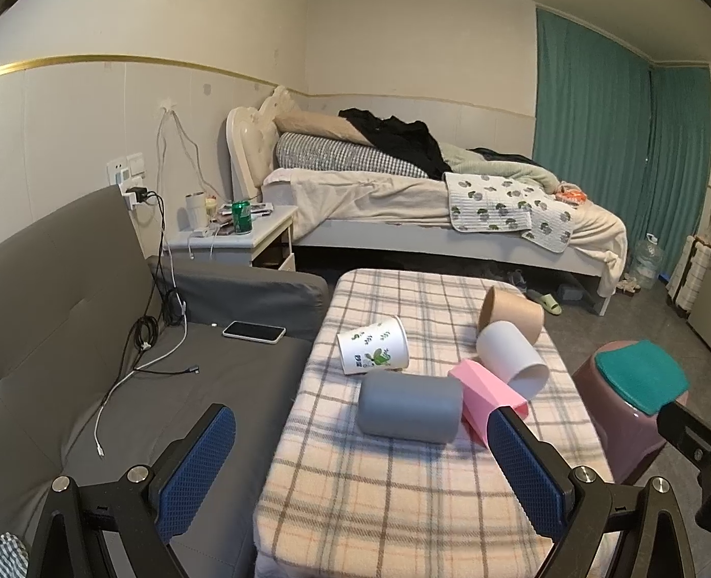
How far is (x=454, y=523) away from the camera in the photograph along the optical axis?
216mm

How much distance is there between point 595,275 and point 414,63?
2228 mm

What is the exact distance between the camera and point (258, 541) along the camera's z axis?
20.2 centimetres

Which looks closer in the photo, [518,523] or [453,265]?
[518,523]

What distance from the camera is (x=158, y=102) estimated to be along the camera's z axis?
0.81 metres

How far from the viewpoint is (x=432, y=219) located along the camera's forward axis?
1.38 metres

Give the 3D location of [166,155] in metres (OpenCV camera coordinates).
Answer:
(-0.686, -0.507, 0.931)

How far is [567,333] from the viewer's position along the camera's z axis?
1.31 metres

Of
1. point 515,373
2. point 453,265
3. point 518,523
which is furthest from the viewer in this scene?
point 453,265

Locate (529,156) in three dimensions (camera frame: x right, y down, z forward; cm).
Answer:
(160.1, -127.6, 242.7)

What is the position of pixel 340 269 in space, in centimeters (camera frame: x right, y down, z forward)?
(-7.8, -10.5, 166.2)

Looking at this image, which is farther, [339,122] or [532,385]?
[339,122]

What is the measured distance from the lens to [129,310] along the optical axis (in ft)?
2.16

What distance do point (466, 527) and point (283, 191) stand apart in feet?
4.78

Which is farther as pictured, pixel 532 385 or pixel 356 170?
pixel 356 170

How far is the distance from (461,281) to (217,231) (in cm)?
84.1

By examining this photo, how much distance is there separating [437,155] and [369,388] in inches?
61.52

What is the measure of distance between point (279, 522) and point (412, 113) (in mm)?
2875

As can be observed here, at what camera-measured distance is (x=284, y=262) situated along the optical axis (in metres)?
1.35

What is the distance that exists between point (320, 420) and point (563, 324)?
5.019 ft

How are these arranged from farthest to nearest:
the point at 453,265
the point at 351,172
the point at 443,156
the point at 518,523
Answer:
the point at 443,156 → the point at 453,265 → the point at 351,172 → the point at 518,523

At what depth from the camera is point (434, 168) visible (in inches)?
58.13

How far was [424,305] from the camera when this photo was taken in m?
0.56
